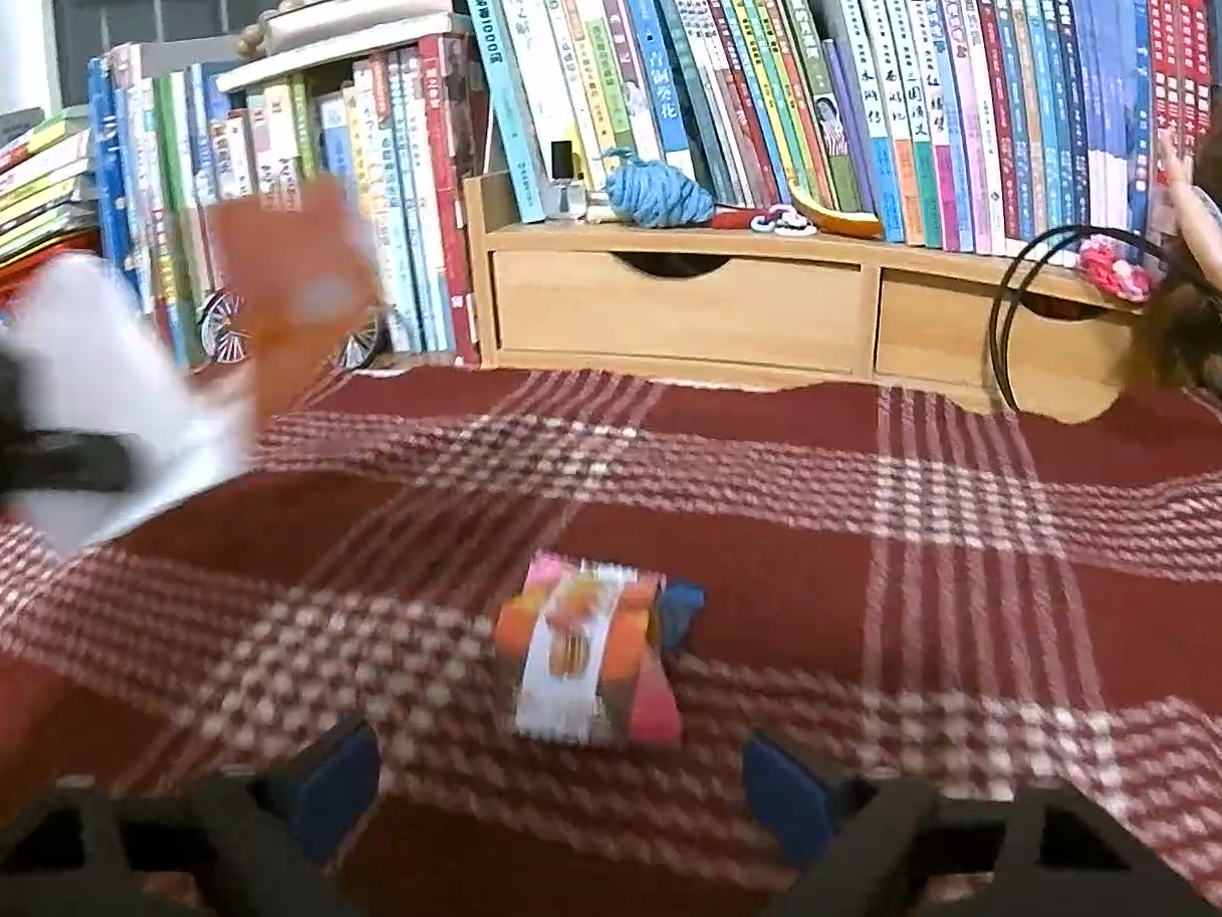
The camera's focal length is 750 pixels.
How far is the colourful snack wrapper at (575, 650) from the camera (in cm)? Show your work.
Real size ≈ 4.5 cm
Edge pixels: (494, 637), (663, 665)
Apparent size = √((663 - 494)² + (665 - 637)²) = 171 px
Depth = focal length · real size / apparent size = 750 · 4.5 / 171 = 19.7 cm
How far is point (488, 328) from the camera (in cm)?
49.0
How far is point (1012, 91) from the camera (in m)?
0.33
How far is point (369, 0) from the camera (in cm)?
42.6
